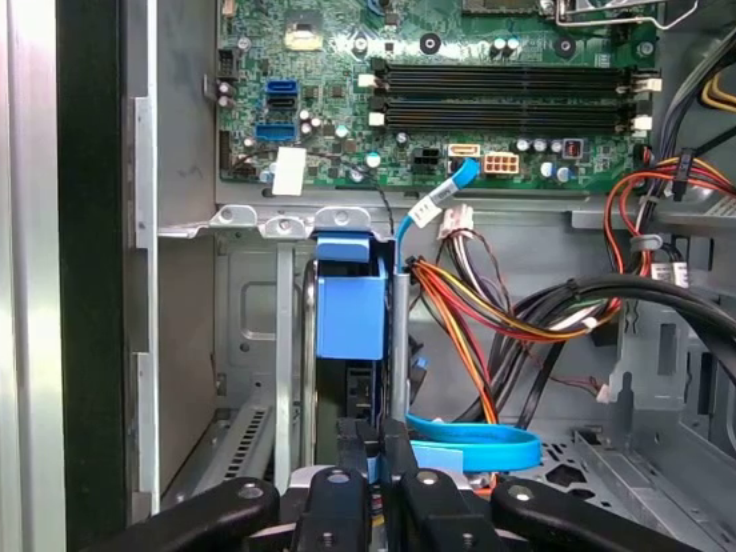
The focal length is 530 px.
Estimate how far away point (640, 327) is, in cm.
26.2
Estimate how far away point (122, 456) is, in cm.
15.7
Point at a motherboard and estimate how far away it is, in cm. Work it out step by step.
Position in the image: (392, 44)
Opposite edges: (219, 47), (657, 53)
Apparent span = √((657 - 219)² + (53 - 47)²) = 438 px
Real span ≈ 24.7 cm
Distance = focal length × real span / apparent span = 530 × 24.7 / 438 = 29.9 cm
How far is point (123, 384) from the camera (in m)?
0.16
